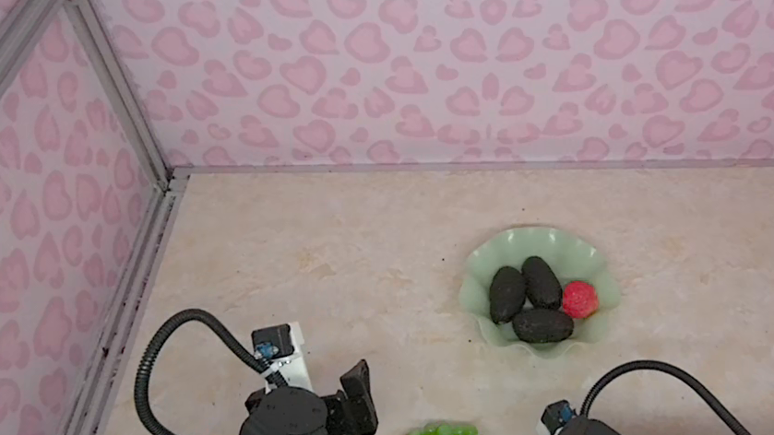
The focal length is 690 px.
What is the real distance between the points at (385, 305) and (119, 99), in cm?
55.0
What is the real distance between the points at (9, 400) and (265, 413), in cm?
51.3
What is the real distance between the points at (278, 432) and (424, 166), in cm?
75.2
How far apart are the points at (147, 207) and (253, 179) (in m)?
0.204
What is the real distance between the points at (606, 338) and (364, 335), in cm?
35.4
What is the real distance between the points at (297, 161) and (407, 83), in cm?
27.4
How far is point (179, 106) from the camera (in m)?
1.164
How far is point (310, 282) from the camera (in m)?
1.088
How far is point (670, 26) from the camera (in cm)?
106.2
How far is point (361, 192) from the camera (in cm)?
121.2
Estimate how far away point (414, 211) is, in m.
1.182
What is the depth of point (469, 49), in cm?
108.7
